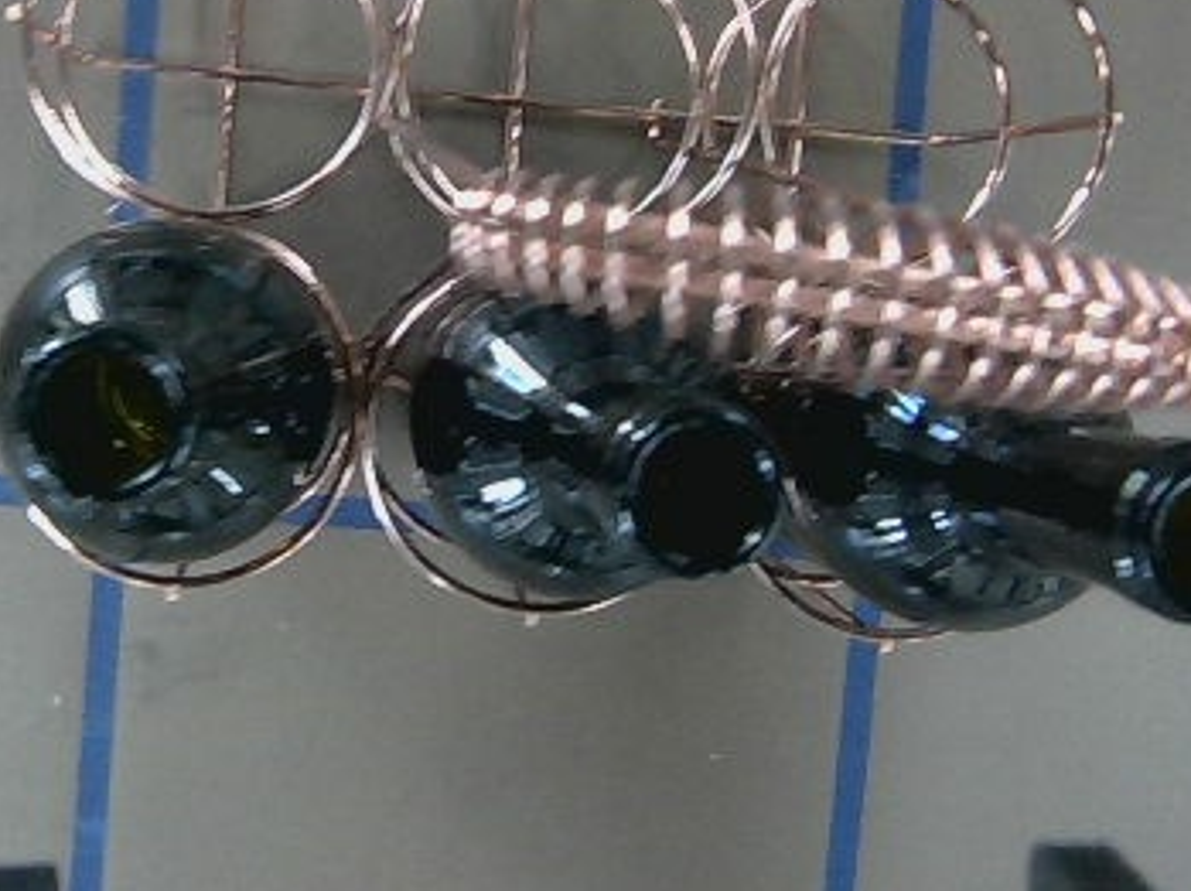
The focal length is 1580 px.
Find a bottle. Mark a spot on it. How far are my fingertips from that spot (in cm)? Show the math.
Where the fingertips would meet: at (536, 886), depth ≈ 16.0 cm
Bottle: at (172, 370), depth ≈ 22.8 cm
Ahead = object depth - fingertip depth = 22.8 - 16.0 = 6.8 cm
Right of the fingertips ≈ -4.8 cm
Down from the fingertips ≈ -4.9 cm
Straight-line distance = sqrt(ahead^2 + right^2 + down^2) = sqrt(6.8^2 + (-4.8)^2 + (-4.9)^2) = 9.7 cm
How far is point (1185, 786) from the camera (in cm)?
51.0
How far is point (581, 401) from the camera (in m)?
0.276
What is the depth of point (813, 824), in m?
0.502
